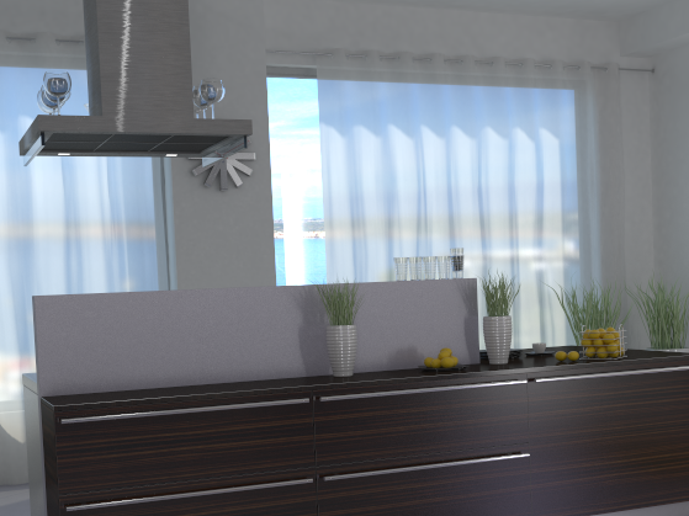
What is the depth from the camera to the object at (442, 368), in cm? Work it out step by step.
Edge pixels: (417, 368), (469, 367)
Physical span across the view ≈ 25.5 cm
Apparent span = sqrt((469 - 417)^2 + (368 - 367)^2) = 52 px
Focal length ≈ 1090 px
Distance from the camera = focal length * physical span / apparent span = 1090 * 25.5 / 52 = 534.5 cm
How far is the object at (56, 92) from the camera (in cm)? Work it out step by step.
Edge pixels: (54, 71), (54, 115)
Physical span across the view ≈ 19.9 cm
Apparent span = 115 - 71 = 44 px
Distance from the camera = focal length * physical span / apparent span = 1090 * 19.9 / 44 = 493.0 cm
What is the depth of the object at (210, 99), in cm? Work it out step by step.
Edge pixels: (210, 81), (210, 118)
Physical span across the view ≈ 18.3 cm
Apparent span = 118 - 81 = 37 px
Distance from the camera = focal length * physical span / apparent span = 1090 * 18.3 / 37 = 539.1 cm
